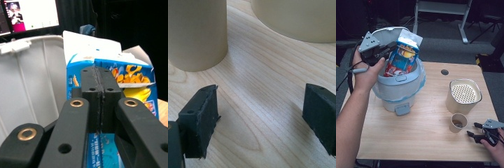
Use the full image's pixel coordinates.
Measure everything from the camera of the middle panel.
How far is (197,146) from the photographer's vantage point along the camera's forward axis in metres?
0.062

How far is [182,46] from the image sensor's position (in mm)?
98

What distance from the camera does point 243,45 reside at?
14.1 cm

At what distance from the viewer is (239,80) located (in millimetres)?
121

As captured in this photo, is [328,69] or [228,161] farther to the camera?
[328,69]

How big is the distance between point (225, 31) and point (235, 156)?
8.9 cm

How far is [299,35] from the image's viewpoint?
141mm

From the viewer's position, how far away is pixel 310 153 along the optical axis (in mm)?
95

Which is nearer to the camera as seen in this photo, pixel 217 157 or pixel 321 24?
pixel 217 157

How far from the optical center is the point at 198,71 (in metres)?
0.124

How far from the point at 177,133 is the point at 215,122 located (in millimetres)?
37

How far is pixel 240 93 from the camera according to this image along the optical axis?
11.6 cm

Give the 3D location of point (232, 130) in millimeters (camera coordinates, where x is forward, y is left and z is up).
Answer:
(101, 13, -31)

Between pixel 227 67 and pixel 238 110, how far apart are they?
39 mm

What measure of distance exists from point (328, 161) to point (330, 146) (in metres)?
0.032

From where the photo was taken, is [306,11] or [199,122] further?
[306,11]

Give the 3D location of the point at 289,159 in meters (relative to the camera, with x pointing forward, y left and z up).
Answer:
(0.093, -0.023, -0.046)

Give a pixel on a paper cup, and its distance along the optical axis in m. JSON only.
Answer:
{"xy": [180, 31], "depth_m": 0.087}
